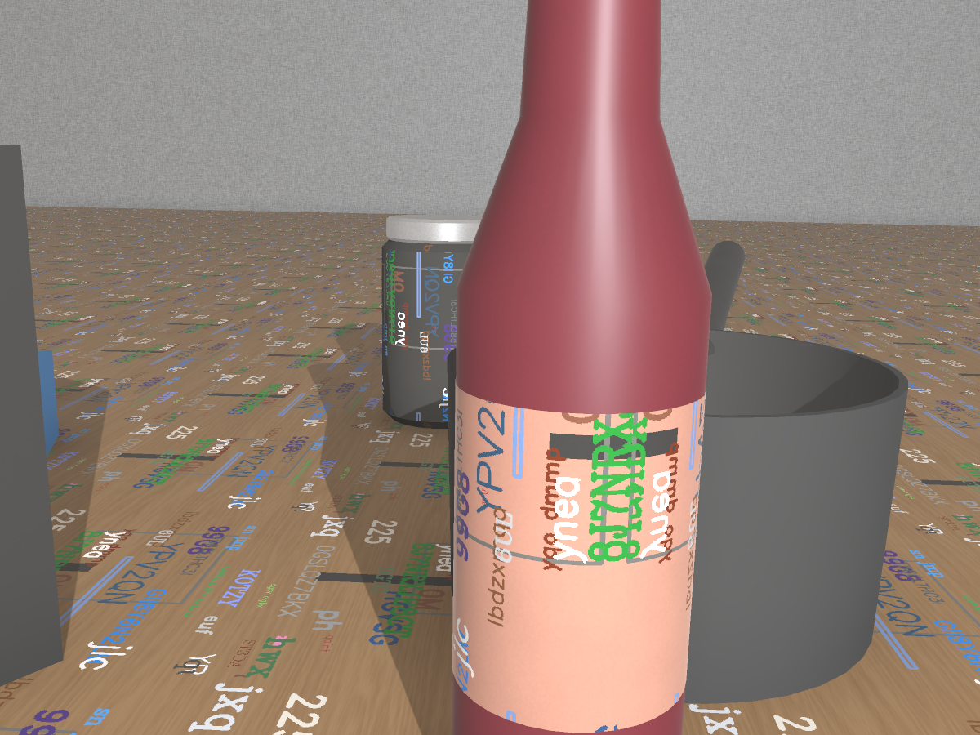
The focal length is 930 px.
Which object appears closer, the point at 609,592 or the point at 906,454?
the point at 609,592

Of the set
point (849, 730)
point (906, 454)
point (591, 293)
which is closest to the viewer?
point (591, 293)

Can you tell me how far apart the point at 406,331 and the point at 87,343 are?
431mm

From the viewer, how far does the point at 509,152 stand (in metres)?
0.21

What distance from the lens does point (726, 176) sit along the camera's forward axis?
3.54 meters

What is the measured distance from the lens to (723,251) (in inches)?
21.96

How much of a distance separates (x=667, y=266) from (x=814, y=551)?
139 millimetres

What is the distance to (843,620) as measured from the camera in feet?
1.01

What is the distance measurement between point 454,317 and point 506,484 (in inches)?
15.24

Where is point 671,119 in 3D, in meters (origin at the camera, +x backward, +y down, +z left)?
(-3.504, -0.935, -0.685)

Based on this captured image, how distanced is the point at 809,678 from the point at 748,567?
0.05 m

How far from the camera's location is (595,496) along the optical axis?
0.657 feet

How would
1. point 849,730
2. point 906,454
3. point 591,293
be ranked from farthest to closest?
1. point 906,454
2. point 849,730
3. point 591,293

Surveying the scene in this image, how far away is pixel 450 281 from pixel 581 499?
15.49 inches

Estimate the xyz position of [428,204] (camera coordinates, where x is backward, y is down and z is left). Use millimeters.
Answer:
(-3614, -634, 240)

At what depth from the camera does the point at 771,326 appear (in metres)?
1.05

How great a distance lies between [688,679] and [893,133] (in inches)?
142.75

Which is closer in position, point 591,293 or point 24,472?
point 591,293

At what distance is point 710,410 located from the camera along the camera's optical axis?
43.6cm

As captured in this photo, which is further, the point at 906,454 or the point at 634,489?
the point at 906,454

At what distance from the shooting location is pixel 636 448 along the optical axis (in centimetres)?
20.0

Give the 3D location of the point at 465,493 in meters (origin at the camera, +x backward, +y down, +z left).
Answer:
(-0.218, 0.030, 0.006)

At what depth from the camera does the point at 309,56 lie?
11.559 ft
